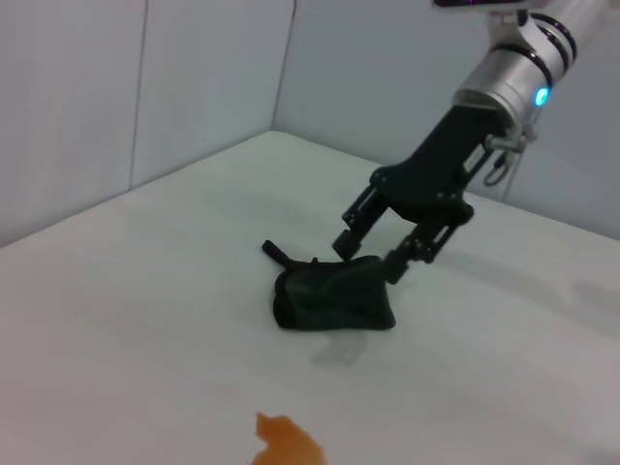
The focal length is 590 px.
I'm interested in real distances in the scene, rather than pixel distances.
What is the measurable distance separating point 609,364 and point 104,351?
457mm

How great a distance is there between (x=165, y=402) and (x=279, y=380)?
87 mm

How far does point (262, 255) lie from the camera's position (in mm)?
605

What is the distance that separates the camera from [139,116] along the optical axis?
63.6 centimetres

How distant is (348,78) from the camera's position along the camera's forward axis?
0.922 m

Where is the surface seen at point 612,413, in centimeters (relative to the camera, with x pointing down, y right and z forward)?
(14.9, 25.8, 49.8)

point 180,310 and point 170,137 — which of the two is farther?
point 170,137

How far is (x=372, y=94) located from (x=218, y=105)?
26.0cm

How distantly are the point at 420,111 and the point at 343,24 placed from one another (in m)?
0.176

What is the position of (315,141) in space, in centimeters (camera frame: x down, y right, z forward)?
(-15.5, 1.9, 97.8)

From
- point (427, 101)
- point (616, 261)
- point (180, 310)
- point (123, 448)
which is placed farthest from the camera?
point (427, 101)

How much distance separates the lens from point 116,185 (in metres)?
0.642

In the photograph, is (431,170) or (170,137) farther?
(170,137)

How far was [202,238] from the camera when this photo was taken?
1.991 feet

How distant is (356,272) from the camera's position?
0.542 meters

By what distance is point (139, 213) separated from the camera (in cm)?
62.5

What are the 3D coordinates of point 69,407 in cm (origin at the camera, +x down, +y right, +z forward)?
(10.9, -14.9, 37.9)

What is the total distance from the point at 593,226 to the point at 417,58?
0.359 metres

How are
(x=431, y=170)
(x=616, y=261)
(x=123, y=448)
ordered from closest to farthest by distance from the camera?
(x=123, y=448) → (x=431, y=170) → (x=616, y=261)

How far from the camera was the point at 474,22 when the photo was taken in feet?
2.736

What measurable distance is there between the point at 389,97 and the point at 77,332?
2.051ft

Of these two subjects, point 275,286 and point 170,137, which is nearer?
point 275,286

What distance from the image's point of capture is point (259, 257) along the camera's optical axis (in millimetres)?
600
